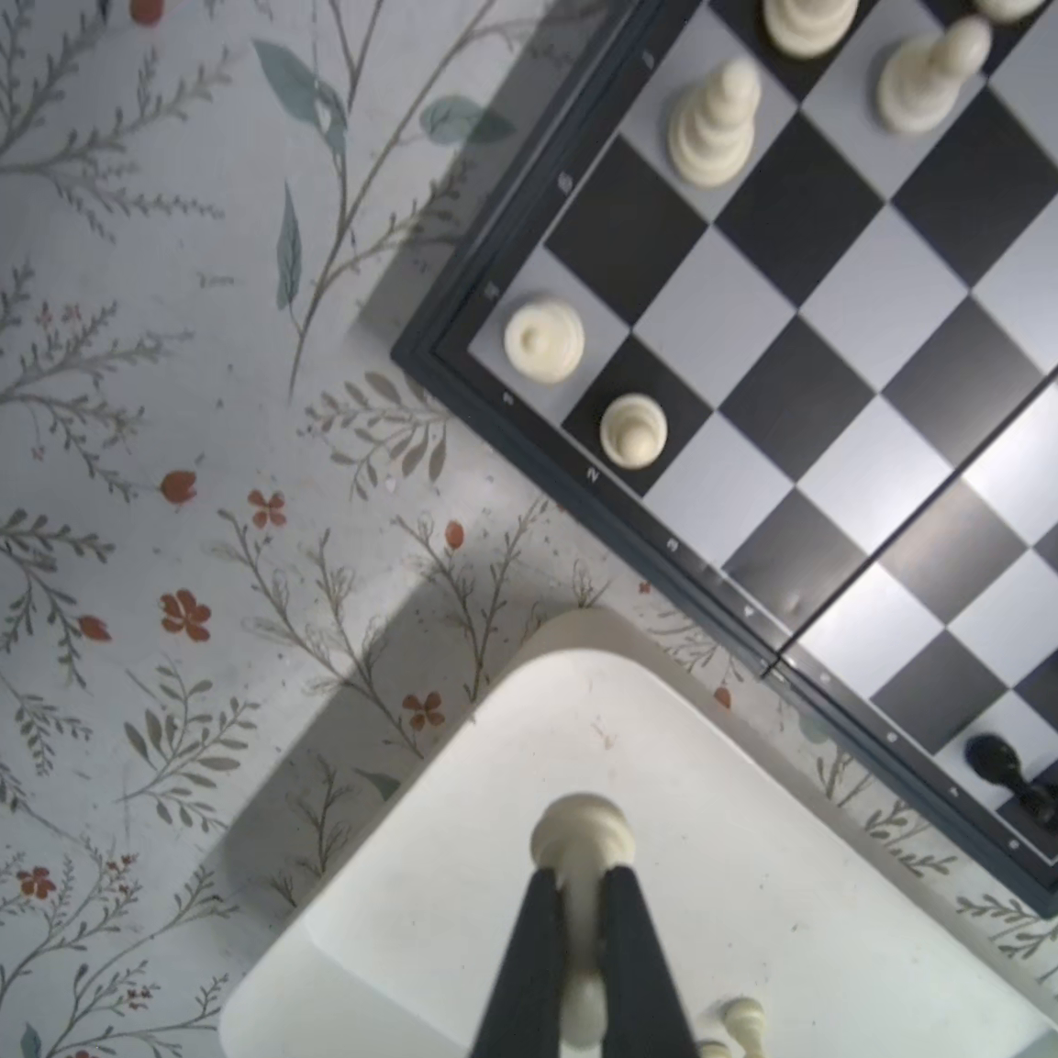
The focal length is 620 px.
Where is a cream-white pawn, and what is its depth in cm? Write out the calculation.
Location: (929, 66)
Endpoints: (898, 47), (960, 90)
Size in pixels = √((960 − 898)² + (90 − 47)²) = 75 px
Physical size ≈ 1.5 cm
Distance from the camera = focal length × physical size ÷ size in pixels = 620 × 1.5 ÷ 75 = 12.4 cm
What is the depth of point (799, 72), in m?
0.130
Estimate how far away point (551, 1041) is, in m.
0.064
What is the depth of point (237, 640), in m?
0.197
